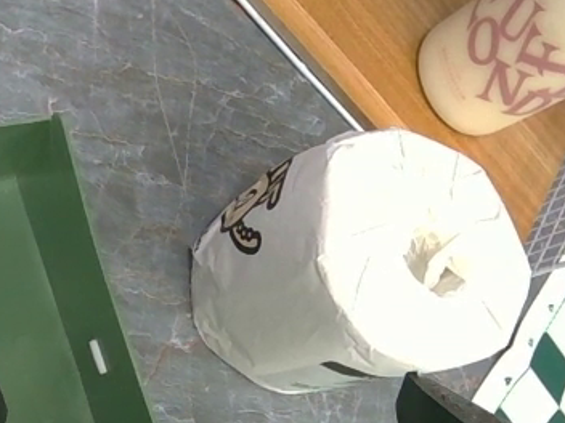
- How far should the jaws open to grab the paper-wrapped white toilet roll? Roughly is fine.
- 9 cm
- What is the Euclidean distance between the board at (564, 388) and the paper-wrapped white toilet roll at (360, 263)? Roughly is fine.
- 28 cm
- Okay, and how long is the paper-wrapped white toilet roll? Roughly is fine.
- 14 cm
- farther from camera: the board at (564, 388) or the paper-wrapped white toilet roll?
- the board
